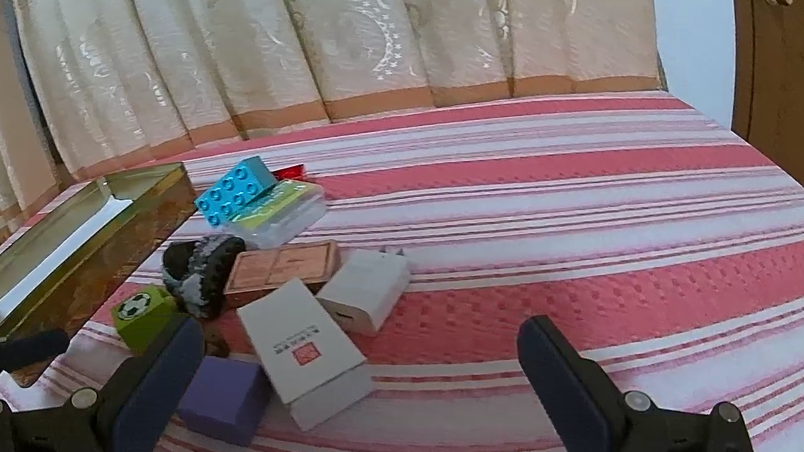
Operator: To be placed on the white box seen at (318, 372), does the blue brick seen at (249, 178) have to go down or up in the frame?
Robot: down
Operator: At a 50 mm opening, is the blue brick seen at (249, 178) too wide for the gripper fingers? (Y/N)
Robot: N
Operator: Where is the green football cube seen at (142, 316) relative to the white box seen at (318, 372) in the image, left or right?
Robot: left
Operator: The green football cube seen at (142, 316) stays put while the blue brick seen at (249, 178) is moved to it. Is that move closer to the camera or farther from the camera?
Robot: closer
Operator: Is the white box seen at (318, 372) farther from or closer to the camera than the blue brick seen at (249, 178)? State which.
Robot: closer
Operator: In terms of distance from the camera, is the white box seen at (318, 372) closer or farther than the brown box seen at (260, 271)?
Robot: closer
